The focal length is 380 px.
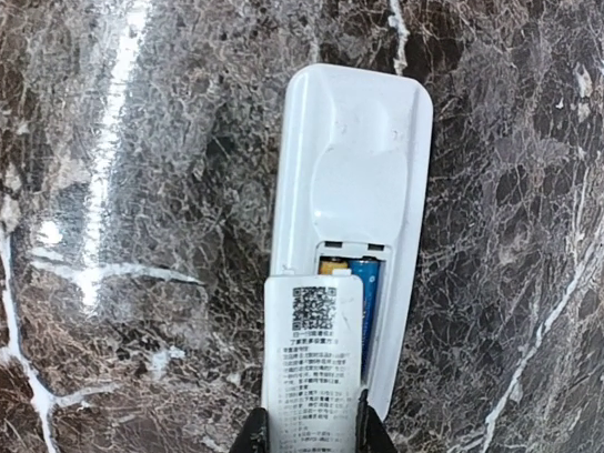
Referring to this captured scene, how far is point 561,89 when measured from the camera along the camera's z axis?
13.6 centimetres

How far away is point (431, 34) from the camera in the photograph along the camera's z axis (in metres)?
0.127

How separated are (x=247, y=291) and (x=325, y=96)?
7.3 cm

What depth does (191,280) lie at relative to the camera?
132 millimetres

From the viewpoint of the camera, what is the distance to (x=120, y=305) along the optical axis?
0.430 feet

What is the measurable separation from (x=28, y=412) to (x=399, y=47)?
227 mm

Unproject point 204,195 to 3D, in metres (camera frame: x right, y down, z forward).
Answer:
(-0.034, -0.011, 0.128)

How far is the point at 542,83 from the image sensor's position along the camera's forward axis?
0.134m

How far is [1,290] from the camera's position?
0.409ft

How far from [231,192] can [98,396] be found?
10.5cm

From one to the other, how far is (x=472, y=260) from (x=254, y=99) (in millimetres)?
104

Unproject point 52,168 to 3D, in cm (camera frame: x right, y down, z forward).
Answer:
(-9.3, -2.2, 12.1)

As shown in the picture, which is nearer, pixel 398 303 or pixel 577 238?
pixel 398 303

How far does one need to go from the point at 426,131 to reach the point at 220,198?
0.073 meters

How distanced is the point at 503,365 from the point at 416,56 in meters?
0.141

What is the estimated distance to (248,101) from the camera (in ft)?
0.410

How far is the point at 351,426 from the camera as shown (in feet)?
0.292

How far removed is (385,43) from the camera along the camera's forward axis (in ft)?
0.415

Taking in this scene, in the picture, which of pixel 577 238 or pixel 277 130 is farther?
pixel 577 238

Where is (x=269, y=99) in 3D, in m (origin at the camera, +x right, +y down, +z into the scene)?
(-0.011, -0.044, 0.126)

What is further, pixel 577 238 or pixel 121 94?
pixel 577 238
